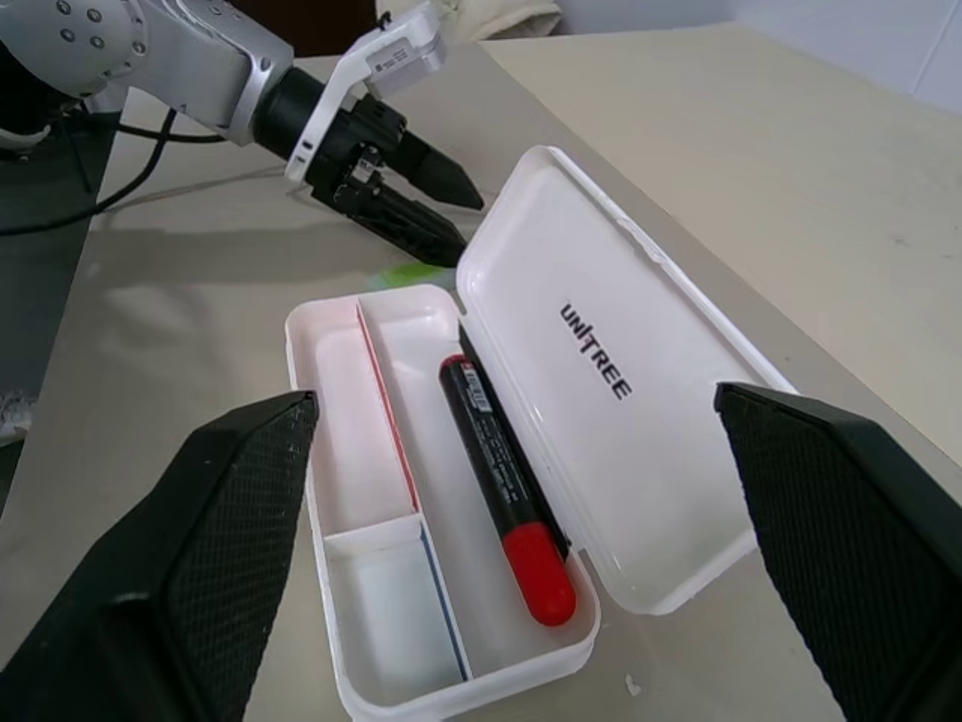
> In three-dimensional space, how far apart are the marker at (502,488) and the case at (453,497)? In cm, please. Number only.
2.5
> Width of the marker at (502,488) please. In cm, please. Number only.
1.7
